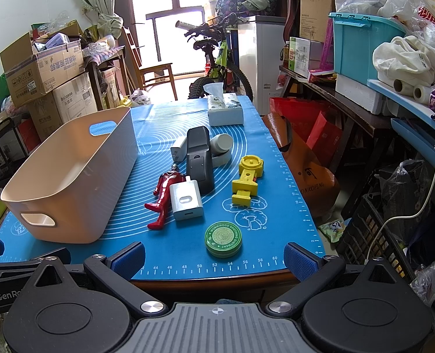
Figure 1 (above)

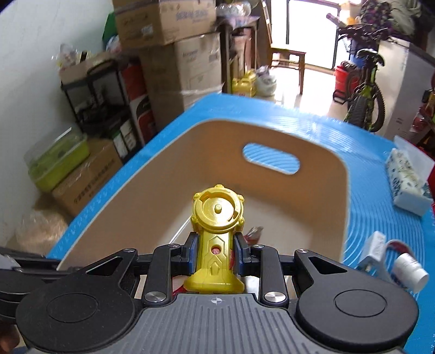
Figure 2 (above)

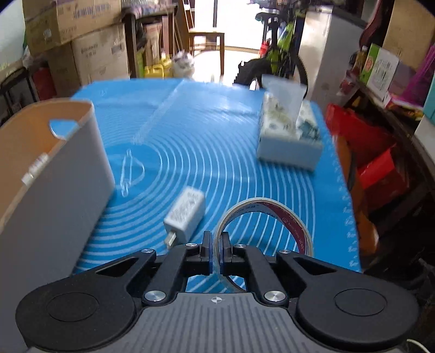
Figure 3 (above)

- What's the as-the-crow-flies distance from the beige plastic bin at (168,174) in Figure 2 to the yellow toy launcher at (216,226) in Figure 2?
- ~14.2cm
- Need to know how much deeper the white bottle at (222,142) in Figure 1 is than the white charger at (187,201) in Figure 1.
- ~9.1cm
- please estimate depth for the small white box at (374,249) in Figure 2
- ~20.9cm
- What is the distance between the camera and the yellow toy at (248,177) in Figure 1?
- ~36.8cm
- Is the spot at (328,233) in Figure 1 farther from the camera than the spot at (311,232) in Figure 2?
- Yep
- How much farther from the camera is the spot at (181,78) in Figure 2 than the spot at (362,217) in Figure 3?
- 30.7cm
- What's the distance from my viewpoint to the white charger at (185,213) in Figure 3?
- ~19.1cm
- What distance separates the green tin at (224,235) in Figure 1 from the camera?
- ~27.9cm
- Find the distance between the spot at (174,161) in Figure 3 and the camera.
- ~28.5cm
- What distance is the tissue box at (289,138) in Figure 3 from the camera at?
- ~25.3cm
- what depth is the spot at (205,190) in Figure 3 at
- ~25.4cm
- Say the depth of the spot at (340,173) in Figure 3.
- ~28.7cm
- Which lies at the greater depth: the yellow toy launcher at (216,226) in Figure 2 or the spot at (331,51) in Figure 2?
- The spot at (331,51) in Figure 2
